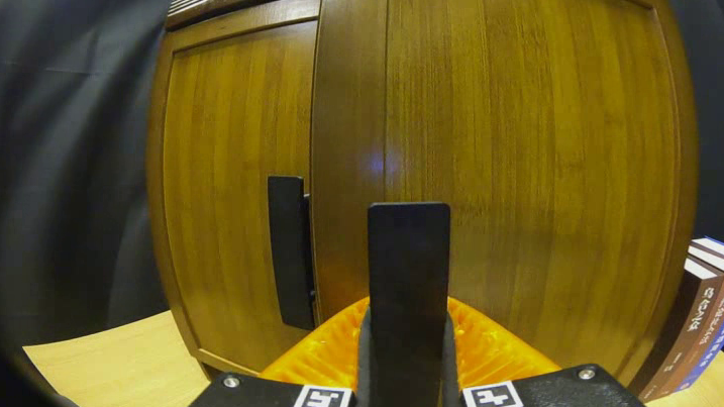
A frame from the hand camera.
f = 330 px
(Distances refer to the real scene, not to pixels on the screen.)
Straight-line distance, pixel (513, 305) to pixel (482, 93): 0.158 meters.
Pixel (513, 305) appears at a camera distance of 0.192 meters.
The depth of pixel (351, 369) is 0.094 meters.
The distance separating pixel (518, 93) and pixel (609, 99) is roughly 0.074 meters.
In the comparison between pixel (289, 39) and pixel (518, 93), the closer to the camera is pixel (518, 93).
